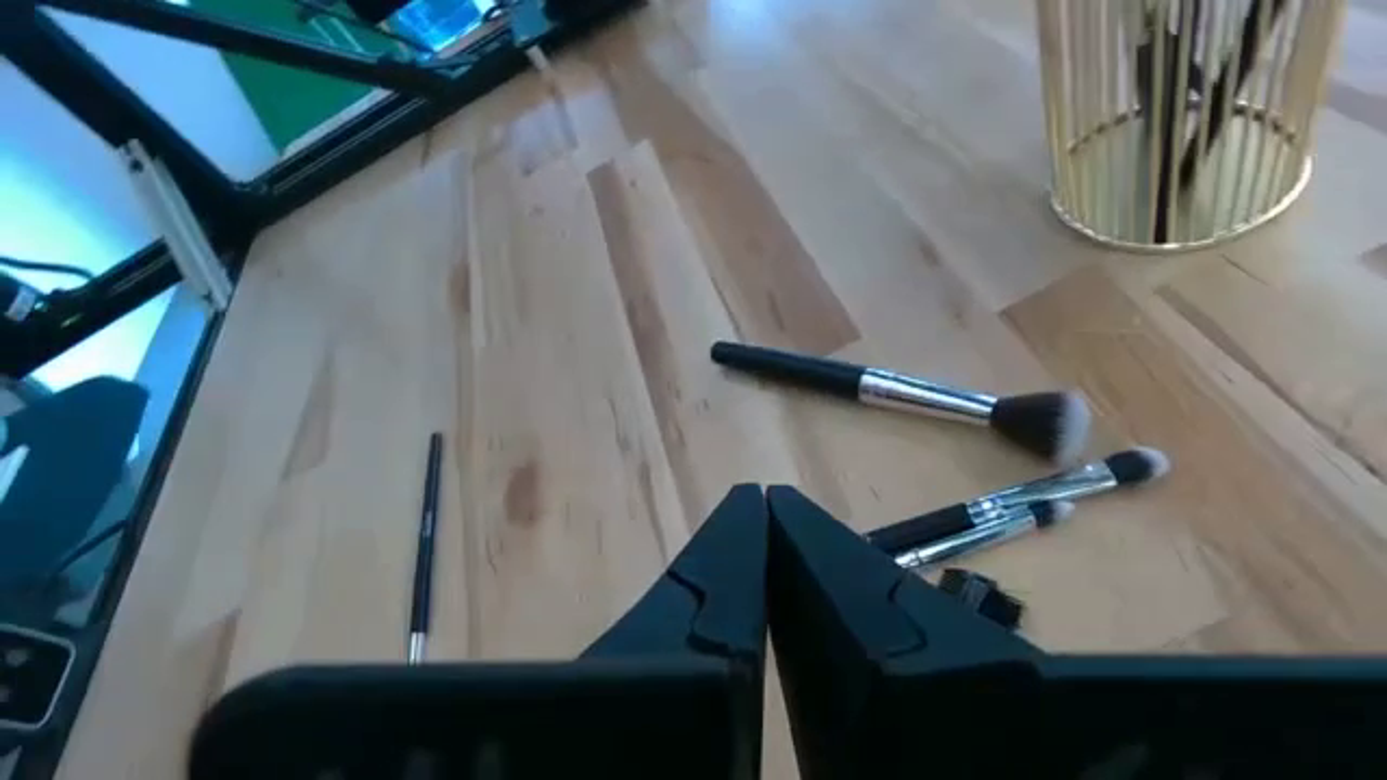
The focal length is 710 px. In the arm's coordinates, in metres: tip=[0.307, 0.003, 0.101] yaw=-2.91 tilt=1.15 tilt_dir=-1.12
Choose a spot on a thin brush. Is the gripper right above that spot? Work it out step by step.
Thin brush: pixel (1028, 518)
Where the gripper would land: (934, 717)
Offset right in the picture ≈ 0.038 m
Offset up in the picture ≈ 0.048 m
Picture right, in the arm's axes = (cos(yaw), sin(yaw)) = (cos(-2.91), sin(-2.91)) = (-0.973, -0.230)
Picture up, in the arm's axes = (-sin(yaw), cos(yaw)) = (0.230, -0.973)
Move = offset right · picture right + offset up · picture up = 0.038 · (-0.973, -0.230) + 0.048 · (0.230, -0.973) = (-0.026, -0.055) m
New position = tip + move = (0.307, 0.003) + (-0.026, -0.055) = (0.281, -0.052) m
Length of the move = √((-0.026)² + (-0.055)²) = 0.061 m
Lined up (within 0.02 m)? 0.061 ≥ 0.02, so no
